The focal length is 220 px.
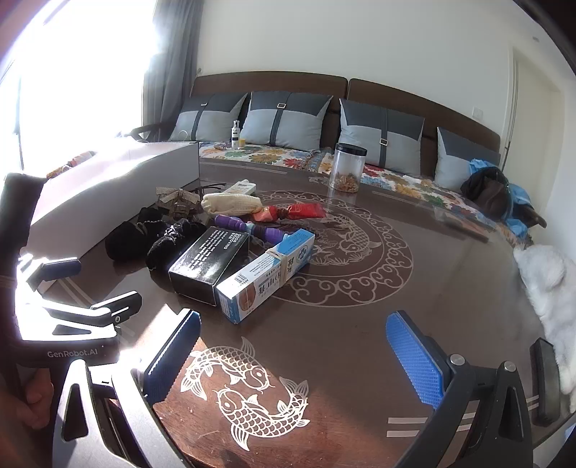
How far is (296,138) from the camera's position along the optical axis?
1.232 meters

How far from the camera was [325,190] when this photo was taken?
0.539 m

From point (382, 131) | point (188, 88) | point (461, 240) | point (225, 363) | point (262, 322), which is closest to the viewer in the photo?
point (225, 363)

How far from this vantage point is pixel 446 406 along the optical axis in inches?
1.65

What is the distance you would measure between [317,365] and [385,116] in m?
1.423

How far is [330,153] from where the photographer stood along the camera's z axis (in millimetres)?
1270

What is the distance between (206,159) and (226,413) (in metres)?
0.775

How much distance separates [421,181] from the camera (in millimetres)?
1124

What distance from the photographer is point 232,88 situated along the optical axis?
133.5 centimetres

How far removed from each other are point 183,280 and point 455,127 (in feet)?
5.724

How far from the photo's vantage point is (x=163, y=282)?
0.239 metres

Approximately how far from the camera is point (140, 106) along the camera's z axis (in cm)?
126.8

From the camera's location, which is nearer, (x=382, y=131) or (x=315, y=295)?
(x=315, y=295)

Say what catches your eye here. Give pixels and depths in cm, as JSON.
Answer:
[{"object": "blue-and-white carton", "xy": [266, 275], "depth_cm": 21.9}, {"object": "black box", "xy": [211, 265], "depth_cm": 22.5}, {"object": "fish inlay", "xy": [257, 377], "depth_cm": 16.6}]

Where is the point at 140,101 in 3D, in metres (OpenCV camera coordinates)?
(-1.278, -1.235, 1.241)

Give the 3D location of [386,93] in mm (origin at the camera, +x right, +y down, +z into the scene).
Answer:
(638, -1032, 1124)

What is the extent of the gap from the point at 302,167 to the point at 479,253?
30.34 inches
